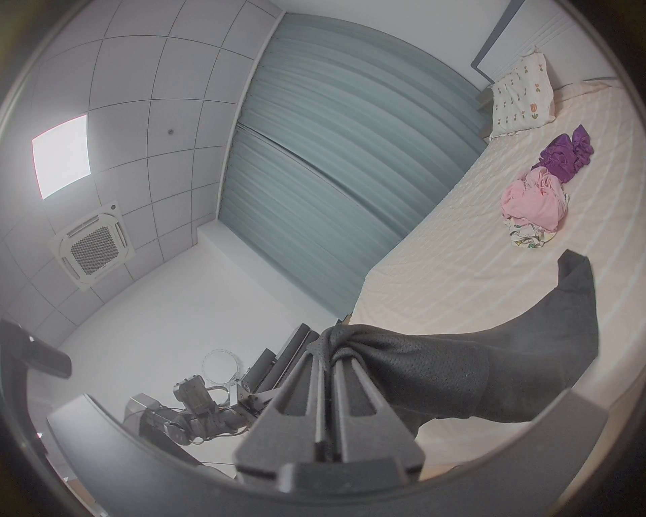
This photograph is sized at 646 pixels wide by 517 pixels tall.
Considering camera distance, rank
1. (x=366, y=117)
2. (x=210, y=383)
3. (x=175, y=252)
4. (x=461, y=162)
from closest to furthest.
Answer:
(x=461, y=162) → (x=366, y=117) → (x=210, y=383) → (x=175, y=252)

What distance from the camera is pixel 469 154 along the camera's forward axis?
3.601 ft

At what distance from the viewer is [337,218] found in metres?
1.987

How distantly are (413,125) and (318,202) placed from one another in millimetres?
1268

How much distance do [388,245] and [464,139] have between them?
1.313 metres

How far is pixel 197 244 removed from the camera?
2840 millimetres

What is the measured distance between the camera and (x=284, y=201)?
2164 millimetres

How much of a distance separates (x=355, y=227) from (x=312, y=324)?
160.8 centimetres

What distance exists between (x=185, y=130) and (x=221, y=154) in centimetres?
73.4

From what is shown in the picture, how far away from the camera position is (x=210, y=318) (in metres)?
2.230

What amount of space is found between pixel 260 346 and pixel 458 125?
344.6 cm

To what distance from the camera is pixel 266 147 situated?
6.180 ft

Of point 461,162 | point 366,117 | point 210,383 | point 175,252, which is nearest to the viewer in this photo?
point 461,162

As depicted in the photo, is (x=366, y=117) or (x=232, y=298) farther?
(x=232, y=298)

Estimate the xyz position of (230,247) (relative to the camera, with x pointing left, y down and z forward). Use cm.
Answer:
(154.7, -18.8, 272.8)

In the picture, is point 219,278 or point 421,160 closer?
point 421,160

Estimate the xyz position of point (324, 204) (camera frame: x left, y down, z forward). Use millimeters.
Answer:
(-24, -629, 1972)

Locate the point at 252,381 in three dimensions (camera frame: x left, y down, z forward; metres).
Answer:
(0.802, 1.405, 1.675)

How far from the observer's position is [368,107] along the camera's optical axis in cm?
127.1

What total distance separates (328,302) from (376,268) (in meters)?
1.366

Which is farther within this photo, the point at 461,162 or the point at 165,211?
the point at 165,211

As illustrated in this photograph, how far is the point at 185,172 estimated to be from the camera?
5.746 feet

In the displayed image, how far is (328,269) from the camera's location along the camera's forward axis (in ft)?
7.950
